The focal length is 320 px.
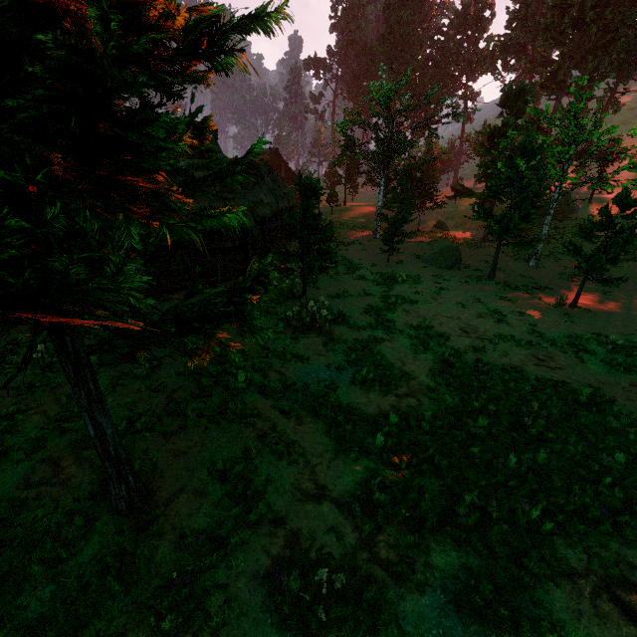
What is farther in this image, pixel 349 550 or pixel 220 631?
pixel 349 550

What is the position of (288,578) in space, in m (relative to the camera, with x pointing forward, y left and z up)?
(4.86, 0.46, -3.97)

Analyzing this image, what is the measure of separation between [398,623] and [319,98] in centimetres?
7776

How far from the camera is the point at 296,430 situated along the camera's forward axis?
7.61 meters

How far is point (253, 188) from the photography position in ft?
73.8

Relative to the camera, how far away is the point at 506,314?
54.9 feet

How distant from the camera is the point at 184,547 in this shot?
16.9ft

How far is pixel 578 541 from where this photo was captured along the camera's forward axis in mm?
5520

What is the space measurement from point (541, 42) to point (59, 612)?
2251 inches

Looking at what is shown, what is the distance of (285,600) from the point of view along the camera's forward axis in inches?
182

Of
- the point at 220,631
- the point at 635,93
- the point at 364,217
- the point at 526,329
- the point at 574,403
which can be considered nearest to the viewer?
the point at 220,631

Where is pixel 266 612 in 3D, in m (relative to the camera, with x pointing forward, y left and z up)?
(4.49, 0.74, -4.14)

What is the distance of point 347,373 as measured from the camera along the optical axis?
1102 centimetres

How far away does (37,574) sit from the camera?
4.89m

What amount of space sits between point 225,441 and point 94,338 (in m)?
7.94

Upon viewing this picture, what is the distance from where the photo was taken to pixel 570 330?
15297mm

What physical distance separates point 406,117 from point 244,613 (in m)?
32.4

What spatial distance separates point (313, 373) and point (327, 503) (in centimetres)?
519

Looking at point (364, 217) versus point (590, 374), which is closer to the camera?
point (590, 374)

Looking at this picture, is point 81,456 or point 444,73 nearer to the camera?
point 81,456

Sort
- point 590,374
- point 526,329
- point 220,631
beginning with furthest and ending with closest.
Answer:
point 526,329 → point 590,374 → point 220,631

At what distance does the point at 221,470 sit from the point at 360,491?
110 inches

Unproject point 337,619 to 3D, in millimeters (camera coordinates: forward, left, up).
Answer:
(4445, -271, -4202)
